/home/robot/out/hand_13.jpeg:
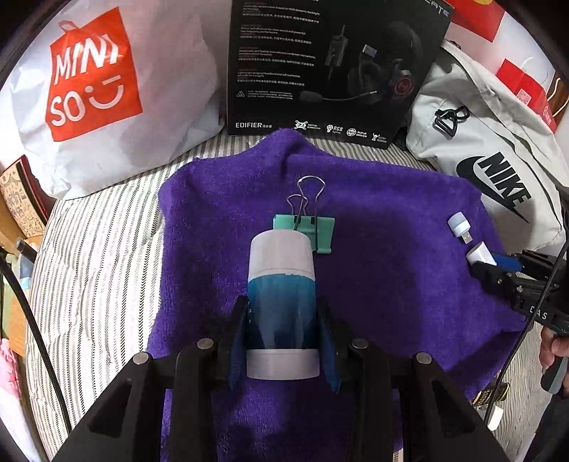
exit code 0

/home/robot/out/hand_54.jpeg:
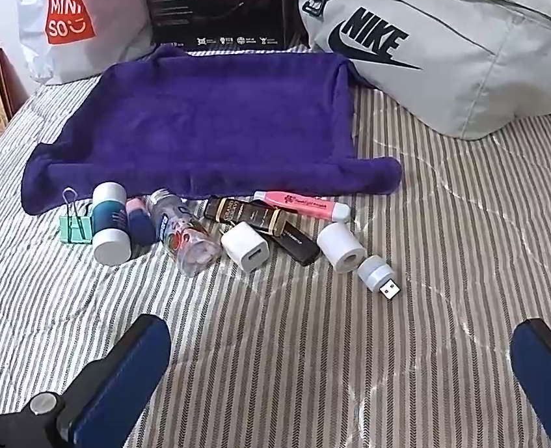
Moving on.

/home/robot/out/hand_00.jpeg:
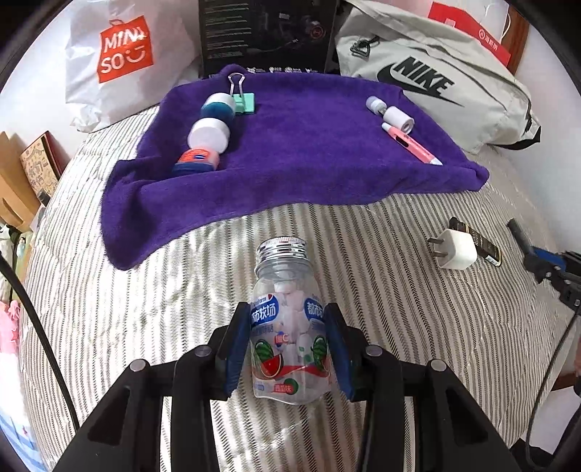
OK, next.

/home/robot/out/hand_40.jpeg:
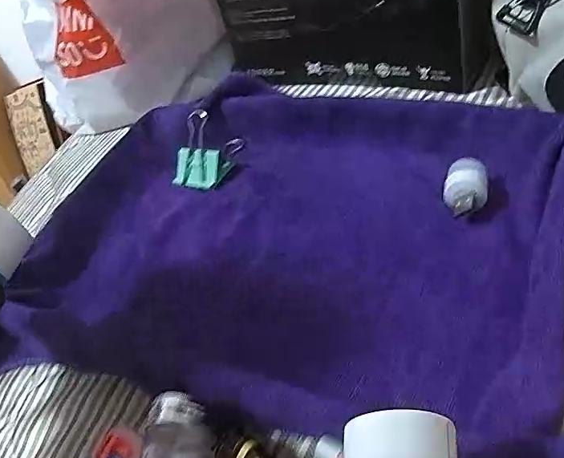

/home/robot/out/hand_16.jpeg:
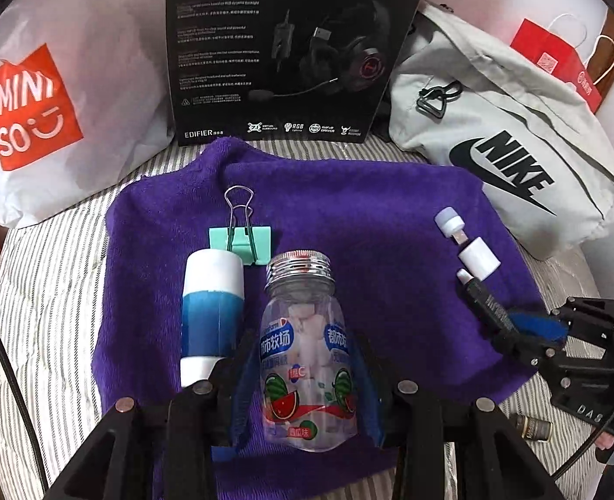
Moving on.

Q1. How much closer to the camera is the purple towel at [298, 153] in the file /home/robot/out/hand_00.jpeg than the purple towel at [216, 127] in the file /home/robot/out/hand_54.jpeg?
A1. 25.3 cm

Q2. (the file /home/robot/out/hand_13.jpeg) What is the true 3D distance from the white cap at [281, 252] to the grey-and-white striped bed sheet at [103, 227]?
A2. 16.7 cm

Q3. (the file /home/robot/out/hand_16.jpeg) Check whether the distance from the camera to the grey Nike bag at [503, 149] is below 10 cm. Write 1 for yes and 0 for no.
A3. 0

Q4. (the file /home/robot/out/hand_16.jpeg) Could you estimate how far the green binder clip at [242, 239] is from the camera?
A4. 17.3 cm

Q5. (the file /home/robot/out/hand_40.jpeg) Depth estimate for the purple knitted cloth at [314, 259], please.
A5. 26.8 cm

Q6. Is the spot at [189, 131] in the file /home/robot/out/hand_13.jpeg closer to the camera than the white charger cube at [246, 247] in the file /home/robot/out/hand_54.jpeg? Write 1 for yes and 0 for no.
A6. 1

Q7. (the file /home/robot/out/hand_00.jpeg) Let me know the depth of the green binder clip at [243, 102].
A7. 21.5 cm

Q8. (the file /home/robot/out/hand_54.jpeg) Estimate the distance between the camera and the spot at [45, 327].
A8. 31.4 cm

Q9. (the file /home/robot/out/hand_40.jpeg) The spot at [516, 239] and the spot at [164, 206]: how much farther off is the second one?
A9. 11.9 cm

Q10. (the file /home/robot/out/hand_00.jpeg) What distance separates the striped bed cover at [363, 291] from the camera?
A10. 14.2 cm

